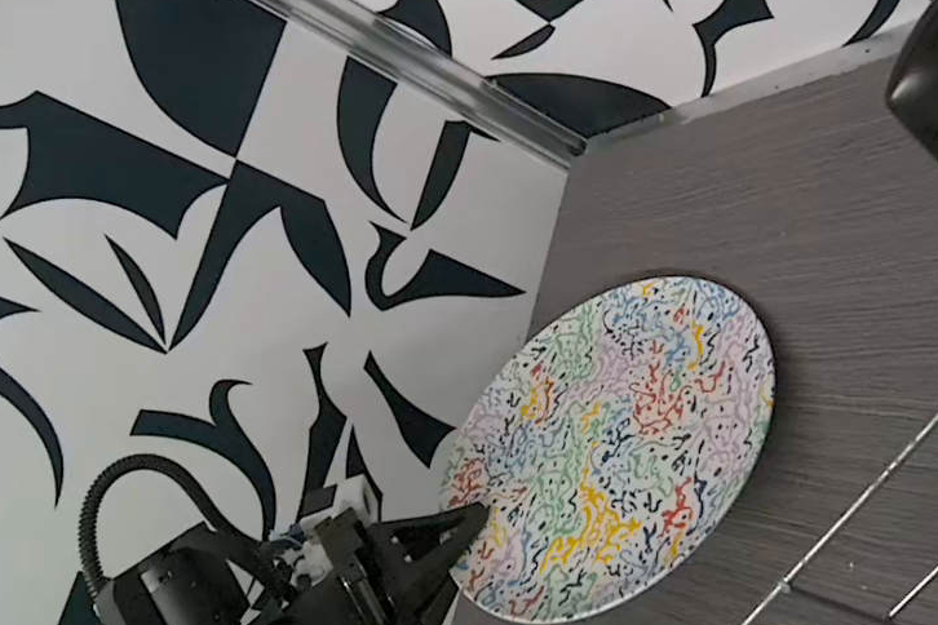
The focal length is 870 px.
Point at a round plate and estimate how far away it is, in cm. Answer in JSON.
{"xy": [605, 447], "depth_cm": 58.4}
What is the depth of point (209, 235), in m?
0.729
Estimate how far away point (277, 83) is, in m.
0.769
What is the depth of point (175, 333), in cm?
71.0
